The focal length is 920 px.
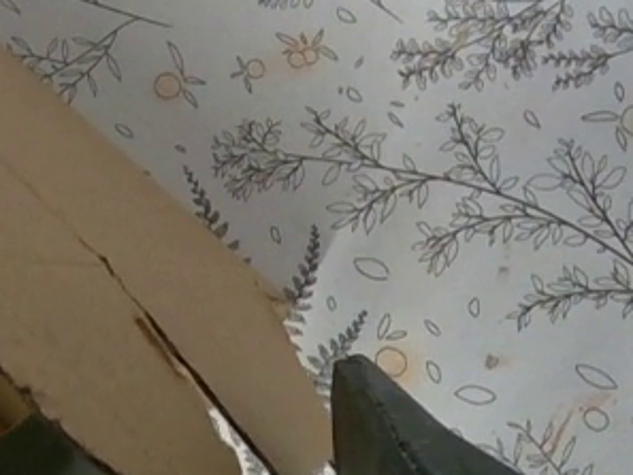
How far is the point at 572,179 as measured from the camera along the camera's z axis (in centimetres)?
25.9

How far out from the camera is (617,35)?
0.261 m

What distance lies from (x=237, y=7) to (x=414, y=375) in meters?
0.121

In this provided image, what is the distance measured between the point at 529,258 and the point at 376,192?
4.6 centimetres

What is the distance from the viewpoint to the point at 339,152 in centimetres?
27.0

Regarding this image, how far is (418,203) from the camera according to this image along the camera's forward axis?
0.265m

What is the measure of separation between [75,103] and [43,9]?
0.033 meters

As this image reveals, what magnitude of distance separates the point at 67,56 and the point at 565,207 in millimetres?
157

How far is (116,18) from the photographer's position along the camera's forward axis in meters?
0.285

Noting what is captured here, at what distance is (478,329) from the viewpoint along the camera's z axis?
260mm

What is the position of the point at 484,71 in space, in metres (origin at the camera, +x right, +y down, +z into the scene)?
(0.047, -0.047, 0.266)

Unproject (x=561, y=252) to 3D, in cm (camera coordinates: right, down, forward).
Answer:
(6.6, 0.4, 25.8)

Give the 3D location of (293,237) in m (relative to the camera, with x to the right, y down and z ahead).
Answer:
(-0.008, 0.000, 0.271)

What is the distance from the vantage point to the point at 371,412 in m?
0.116

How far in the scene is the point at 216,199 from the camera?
0.276 meters

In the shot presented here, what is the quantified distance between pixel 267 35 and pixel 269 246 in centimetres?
6.3

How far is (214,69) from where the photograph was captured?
279 millimetres
